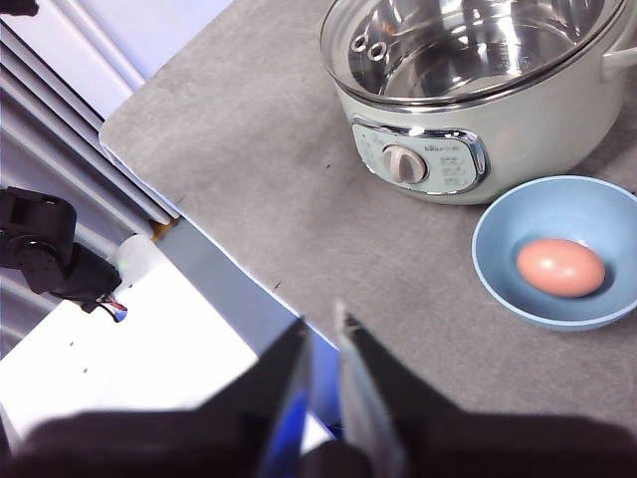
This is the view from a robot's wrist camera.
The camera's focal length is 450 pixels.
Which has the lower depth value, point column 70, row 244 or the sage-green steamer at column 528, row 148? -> The sage-green steamer at column 528, row 148 is nearer.
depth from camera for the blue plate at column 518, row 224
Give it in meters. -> Somewhere near 0.361 meters.
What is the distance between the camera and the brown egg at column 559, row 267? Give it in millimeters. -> Looks like 325 millimeters.
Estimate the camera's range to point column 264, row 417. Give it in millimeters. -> Approximately 74 millimeters.
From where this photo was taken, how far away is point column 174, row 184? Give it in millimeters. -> Its depth is about 607 millimeters.
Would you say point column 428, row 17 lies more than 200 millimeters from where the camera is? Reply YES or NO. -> YES
